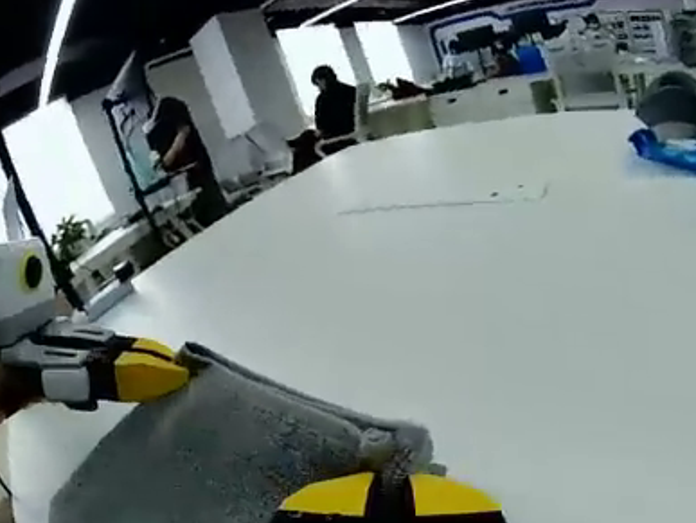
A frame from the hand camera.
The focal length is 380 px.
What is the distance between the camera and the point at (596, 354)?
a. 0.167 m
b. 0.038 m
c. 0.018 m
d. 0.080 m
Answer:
a. 0.167 m
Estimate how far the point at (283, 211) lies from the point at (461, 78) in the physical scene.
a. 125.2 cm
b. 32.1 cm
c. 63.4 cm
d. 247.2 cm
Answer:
d. 247.2 cm
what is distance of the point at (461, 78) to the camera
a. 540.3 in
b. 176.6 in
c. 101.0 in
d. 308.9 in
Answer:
c. 101.0 in
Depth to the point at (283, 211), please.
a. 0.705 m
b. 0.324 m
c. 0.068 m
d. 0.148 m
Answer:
a. 0.705 m
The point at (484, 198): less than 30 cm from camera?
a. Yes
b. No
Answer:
b. No
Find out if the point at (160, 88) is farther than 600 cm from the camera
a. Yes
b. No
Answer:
b. No
